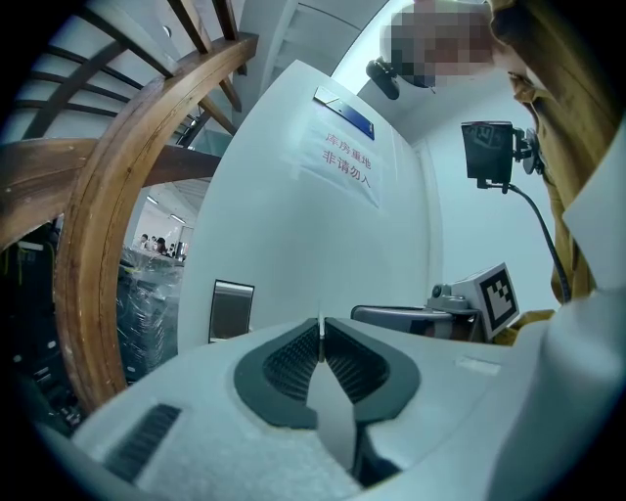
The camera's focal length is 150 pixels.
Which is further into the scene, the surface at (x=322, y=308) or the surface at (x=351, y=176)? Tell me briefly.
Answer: The surface at (x=351, y=176) is the farther one.
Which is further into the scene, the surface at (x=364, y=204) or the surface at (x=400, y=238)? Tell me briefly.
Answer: The surface at (x=400, y=238) is the farther one.
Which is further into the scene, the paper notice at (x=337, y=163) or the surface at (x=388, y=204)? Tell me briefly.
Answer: The surface at (x=388, y=204) is the farther one.
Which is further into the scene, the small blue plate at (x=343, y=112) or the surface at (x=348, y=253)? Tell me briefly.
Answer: The small blue plate at (x=343, y=112) is the farther one.
